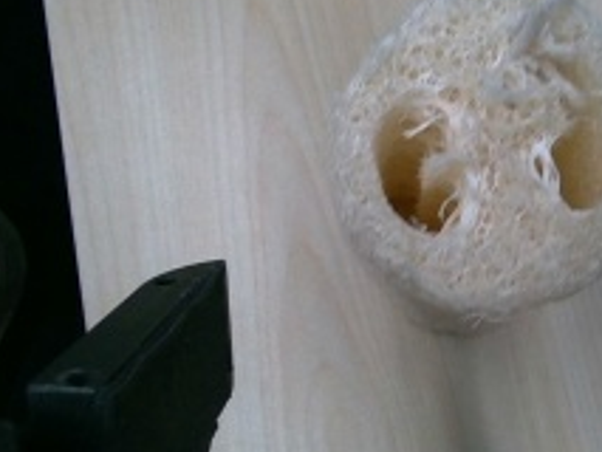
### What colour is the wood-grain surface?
The surface is a pale beige.

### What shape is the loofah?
Roughly cylindrical

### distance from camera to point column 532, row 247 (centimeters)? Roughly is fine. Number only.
10

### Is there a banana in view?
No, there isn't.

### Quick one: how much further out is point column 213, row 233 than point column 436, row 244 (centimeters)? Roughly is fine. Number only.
9

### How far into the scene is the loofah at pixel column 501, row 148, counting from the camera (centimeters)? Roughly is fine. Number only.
10

